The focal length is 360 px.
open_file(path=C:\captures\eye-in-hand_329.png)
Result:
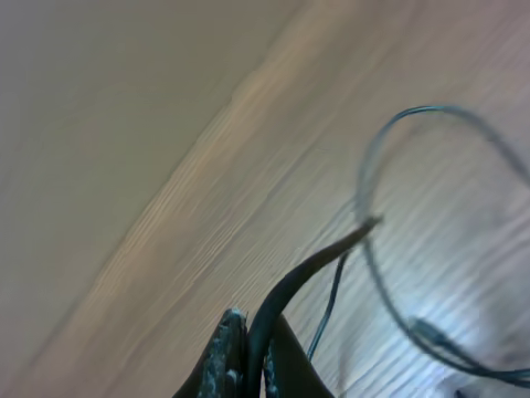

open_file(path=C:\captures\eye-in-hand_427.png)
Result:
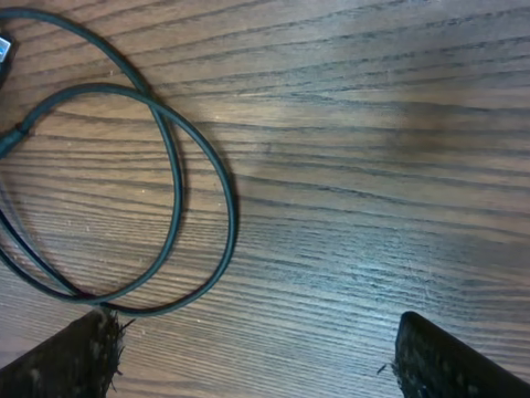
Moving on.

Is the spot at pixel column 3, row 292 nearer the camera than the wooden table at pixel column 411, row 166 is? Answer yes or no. No.
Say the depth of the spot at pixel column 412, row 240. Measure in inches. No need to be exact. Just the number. 6
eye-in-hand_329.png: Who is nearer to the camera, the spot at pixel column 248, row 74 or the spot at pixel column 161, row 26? spot at pixel column 161, row 26
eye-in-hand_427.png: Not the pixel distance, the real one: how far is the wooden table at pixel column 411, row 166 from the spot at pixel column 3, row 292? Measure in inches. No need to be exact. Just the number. 11
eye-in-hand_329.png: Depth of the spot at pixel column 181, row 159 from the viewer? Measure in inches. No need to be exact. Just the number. 22
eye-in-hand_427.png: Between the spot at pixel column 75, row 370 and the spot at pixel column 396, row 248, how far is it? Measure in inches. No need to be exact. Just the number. 5
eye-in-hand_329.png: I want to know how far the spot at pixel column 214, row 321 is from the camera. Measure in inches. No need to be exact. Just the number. 17
